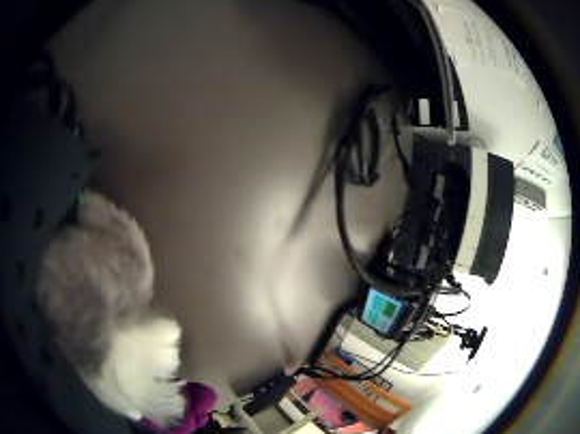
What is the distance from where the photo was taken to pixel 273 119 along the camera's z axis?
0.089 meters

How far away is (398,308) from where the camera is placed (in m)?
0.202

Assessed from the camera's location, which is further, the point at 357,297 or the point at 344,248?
the point at 357,297

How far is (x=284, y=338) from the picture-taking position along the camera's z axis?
0.166 m

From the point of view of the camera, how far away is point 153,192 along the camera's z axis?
0.060 metres

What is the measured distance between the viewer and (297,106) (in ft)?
0.318

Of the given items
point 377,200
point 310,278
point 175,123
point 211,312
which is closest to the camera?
point 175,123

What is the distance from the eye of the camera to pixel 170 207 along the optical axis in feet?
0.220

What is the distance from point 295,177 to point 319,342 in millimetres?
265

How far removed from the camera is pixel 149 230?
0.205ft

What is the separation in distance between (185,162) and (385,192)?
258 mm

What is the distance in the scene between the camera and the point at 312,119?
0.108 meters

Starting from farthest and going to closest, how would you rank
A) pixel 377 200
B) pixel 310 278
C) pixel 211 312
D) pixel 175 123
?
pixel 377 200, pixel 310 278, pixel 211 312, pixel 175 123

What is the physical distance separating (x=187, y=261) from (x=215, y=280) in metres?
0.023

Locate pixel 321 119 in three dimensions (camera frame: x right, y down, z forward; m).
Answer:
(0.025, -0.076, 0.113)

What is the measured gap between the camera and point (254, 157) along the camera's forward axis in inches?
3.50

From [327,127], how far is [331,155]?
0.024 m

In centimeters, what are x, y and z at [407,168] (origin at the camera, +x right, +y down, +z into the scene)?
(16.6, -6.6, 19.4)

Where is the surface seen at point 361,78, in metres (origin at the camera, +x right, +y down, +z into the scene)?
(0.083, -0.153, 0.135)

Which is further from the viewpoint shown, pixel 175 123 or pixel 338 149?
pixel 338 149

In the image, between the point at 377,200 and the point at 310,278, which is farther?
the point at 377,200

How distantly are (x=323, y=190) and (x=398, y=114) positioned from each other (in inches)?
9.31

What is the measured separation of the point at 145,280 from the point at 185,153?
0.219 ft
